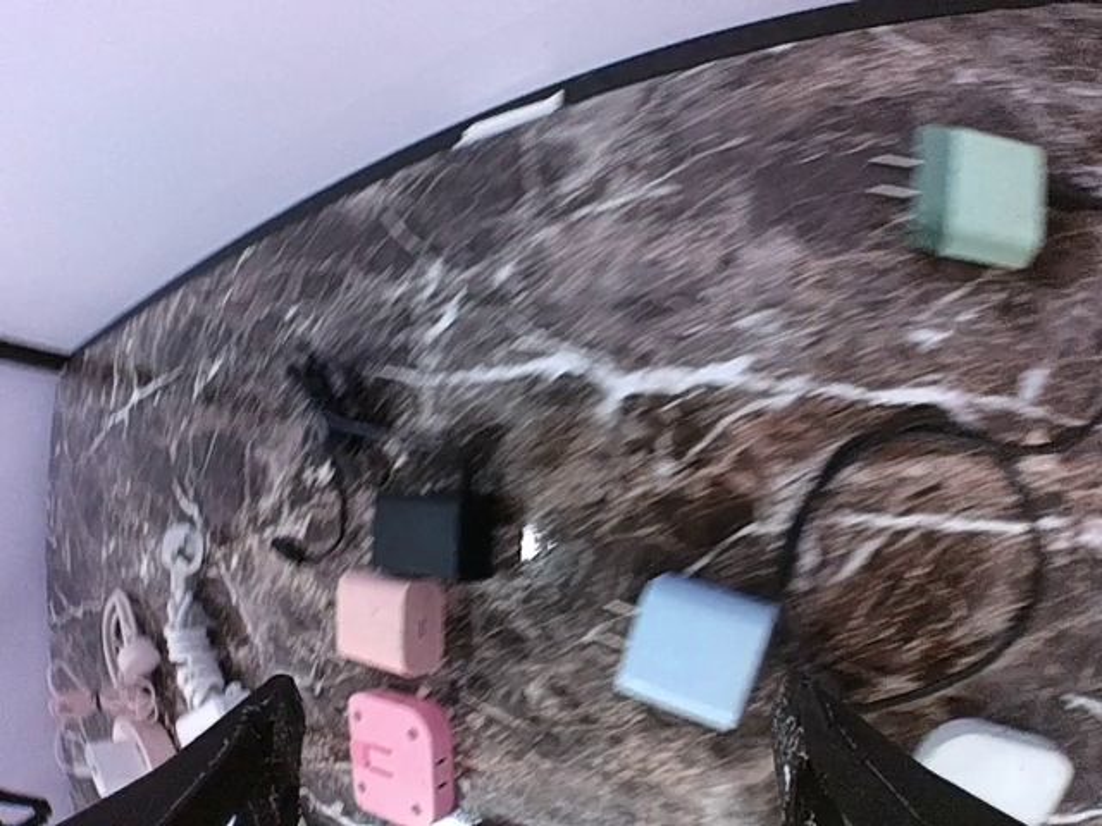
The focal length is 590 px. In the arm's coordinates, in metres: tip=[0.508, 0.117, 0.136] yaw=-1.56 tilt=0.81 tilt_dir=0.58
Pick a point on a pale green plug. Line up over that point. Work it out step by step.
Pale green plug: pixel (982, 184)
Spot straight below the gripper: (683, 632)
Offset right in the image ≈ 0.114 m
Offset up in the image ≈ 0.134 m
Image right, in the arm's axes = (cos(yaw), sin(yaw)) = (cos(-1.56), sin(-1.56)) = (0.011, -1.000)
Image up, in the arm's axes = (-sin(yaw), cos(yaw)) = (1.000, 0.011)
Move = offset right × image right + offset up × image up = 0.114 × (0.011, -1.000) + 0.134 × (1.000, 0.011) = (0.135, -0.113) m
Target = tip + move = (0.508, 0.117) + (0.135, -0.113) = (0.643, 0.004) m
Length of the move = √(0.135² + (-0.113)²) = 0.176 m
Lined up already (within 0.02 m)? 0.176 ≥ 0.02, so no
